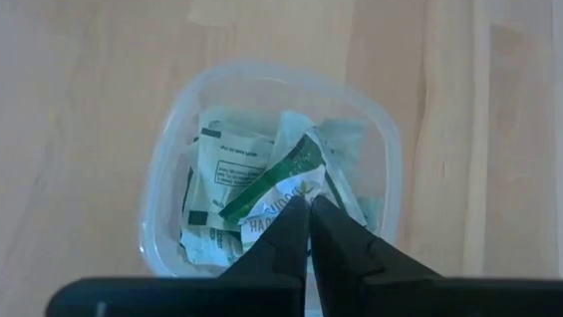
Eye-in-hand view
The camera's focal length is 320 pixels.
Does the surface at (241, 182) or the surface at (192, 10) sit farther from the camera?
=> The surface at (192, 10).
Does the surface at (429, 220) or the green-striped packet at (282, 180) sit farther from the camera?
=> The surface at (429, 220).
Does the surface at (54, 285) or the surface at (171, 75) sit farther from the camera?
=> The surface at (171, 75).
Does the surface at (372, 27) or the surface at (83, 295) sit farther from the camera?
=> The surface at (372, 27).
